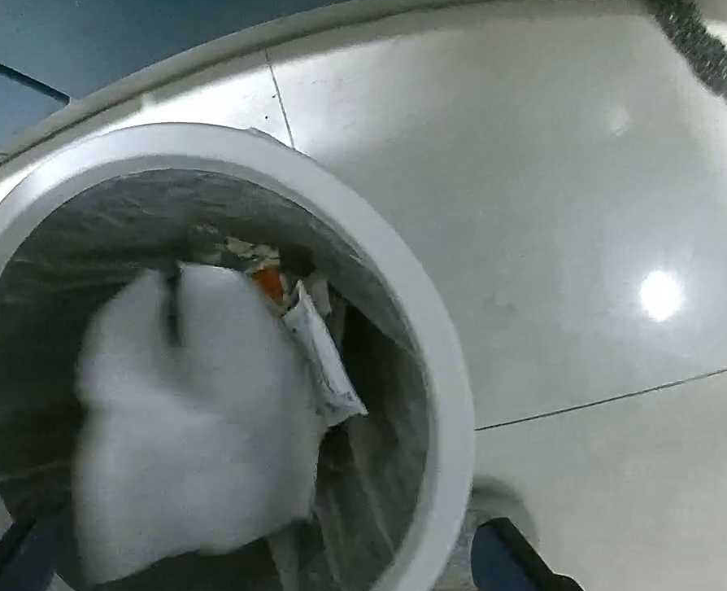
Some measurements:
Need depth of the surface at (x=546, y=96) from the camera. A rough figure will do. 377 mm
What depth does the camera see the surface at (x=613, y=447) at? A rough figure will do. 382 mm
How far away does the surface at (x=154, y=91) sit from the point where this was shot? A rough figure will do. 395 mm
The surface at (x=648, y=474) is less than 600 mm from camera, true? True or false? true
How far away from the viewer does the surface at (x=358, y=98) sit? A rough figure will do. 387 mm
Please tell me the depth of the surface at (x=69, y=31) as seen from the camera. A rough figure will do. 250 mm
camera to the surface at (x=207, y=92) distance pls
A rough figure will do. 393 mm
